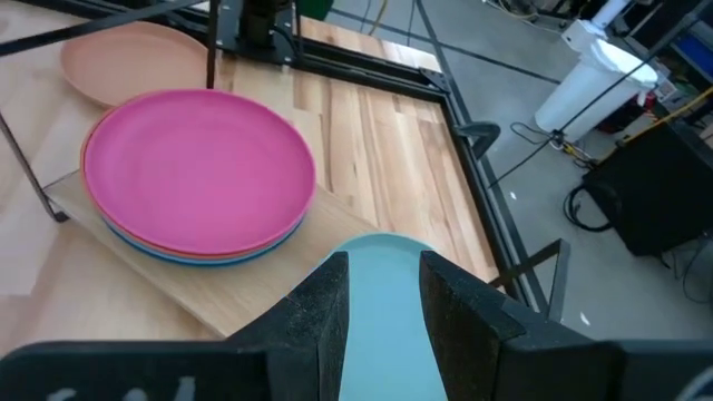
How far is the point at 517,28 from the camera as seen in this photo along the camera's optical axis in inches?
138.17

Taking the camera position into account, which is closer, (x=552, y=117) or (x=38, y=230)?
(x=38, y=230)

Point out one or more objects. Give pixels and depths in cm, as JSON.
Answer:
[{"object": "light teal plate", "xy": [379, 301], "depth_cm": 35.3}, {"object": "tan plate", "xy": [124, 60], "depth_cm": 49.9}]

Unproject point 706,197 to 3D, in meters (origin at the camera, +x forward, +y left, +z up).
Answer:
(1.710, -1.690, 0.021)

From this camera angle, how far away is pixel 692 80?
3.33 meters

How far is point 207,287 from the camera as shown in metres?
0.32

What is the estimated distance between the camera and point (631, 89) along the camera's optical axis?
2181mm

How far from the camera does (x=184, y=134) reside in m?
0.36

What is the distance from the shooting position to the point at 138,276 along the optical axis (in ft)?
1.12

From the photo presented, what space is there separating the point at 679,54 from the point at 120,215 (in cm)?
478.1

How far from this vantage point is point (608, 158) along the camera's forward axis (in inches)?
80.95

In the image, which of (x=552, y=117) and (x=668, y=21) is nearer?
(x=552, y=117)

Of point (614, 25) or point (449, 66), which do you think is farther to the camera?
point (614, 25)

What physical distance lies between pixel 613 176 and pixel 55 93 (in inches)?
94.92

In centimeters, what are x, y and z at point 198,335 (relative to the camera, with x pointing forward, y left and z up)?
(32.9, 14.3, -12.3)

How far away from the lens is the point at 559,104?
7.875 feet

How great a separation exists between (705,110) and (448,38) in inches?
75.78

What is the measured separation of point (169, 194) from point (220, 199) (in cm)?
4.3
